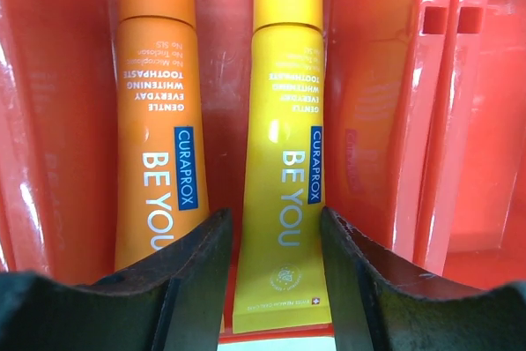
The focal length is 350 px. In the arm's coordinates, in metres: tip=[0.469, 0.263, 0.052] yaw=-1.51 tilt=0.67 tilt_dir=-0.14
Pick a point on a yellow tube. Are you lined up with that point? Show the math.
Yellow tube: at (284, 133)
Where the gripper would land if lowered straight down: (274, 215)
Error right in the image ≈ 0.003 m
Error up in the image ≈ 0.036 m
Image right, in the arm's axes = (cos(yaw), sin(yaw)) = (cos(-1.51), sin(-1.51)) = (0.061, -0.998)
Image up, in the arm's axes = (-sin(yaw), cos(yaw)) = (0.998, 0.061)
Move = error right · image right + error up · image up = 0.003 · (0.061, -0.998) + 0.036 · (0.998, 0.061) = (0.036, -0.001) m
New position = tip + move = (0.469, 0.263) + (0.036, -0.001) = (0.505, 0.262) m
Length of the move = √(0.036² + (-0.001)²) = 0.036 m
Lined up (within 0.02 m)? 0.036 ≥ 0.02, so no
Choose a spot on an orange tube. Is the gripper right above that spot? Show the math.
Orange tube: at (156, 115)
Where the gripper would land if lowered straight down: (274, 215)
Error right in the image ≈ -0.044 m
Error up in the image ≈ 0.043 m
Image right, in the arm's axes = (cos(yaw), sin(yaw)) = (cos(-1.51), sin(-1.51)) = (0.061, -0.998)
Image up, in the arm's axes = (-sin(yaw), cos(yaw)) = (0.998, 0.061)
Move = error right · image right + error up · image up = -0.044 · (0.061, -0.998) + 0.043 · (0.998, 0.061) = (0.040, 0.047) m
New position = tip + move = (0.469, 0.263) + (0.040, 0.047) = (0.509, 0.310) m
Length of the move = √(0.040² + 0.047²) = 0.062 m
Lined up (within 0.02 m)? 0.062 ≥ 0.02, so no
